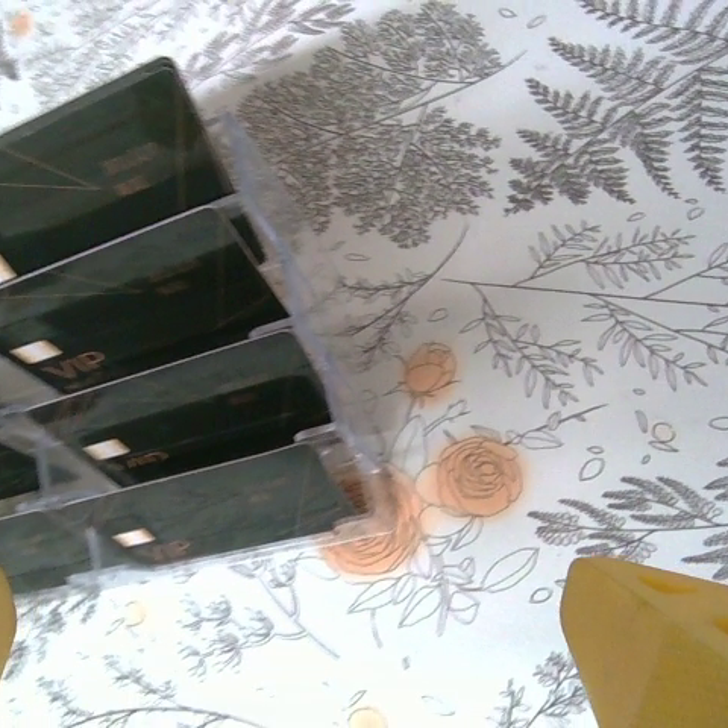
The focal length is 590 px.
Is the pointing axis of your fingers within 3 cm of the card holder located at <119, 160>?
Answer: No
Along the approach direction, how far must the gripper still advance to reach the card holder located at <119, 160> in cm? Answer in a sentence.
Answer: The approach depth from the fingertips to the card holder located at <119, 160> is about 8.0 cm.
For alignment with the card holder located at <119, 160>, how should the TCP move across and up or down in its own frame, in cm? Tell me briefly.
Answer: Shift 3.9 cm to the left and 5.6 cm up.
